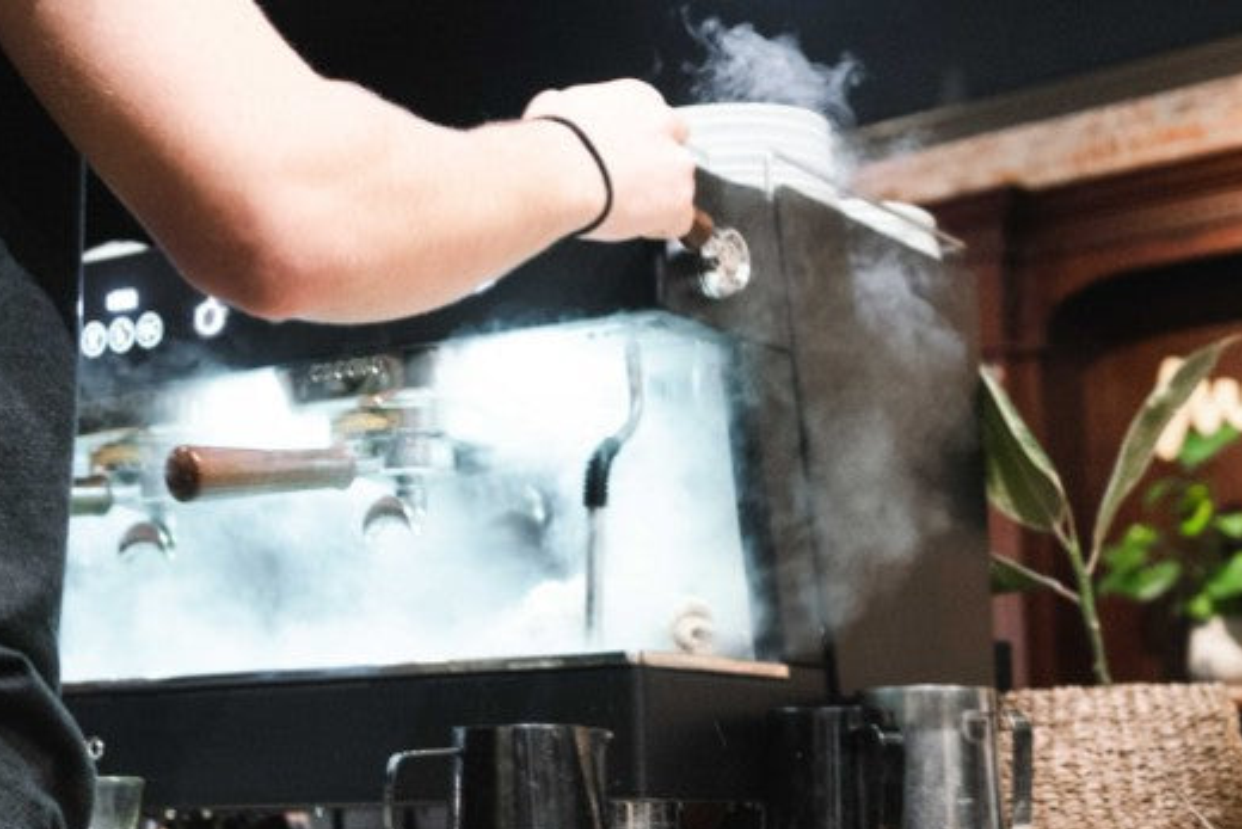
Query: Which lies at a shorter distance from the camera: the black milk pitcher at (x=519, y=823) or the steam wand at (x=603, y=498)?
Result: the black milk pitcher
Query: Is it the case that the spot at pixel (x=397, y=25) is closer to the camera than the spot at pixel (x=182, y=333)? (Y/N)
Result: N
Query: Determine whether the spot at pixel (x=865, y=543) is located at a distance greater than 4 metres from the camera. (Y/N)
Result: N
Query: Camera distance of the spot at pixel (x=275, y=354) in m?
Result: 2.25 metres
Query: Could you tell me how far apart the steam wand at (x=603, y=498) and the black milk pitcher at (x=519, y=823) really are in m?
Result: 0.40 metres
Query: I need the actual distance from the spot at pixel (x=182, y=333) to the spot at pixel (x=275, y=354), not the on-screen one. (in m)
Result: 0.10 metres
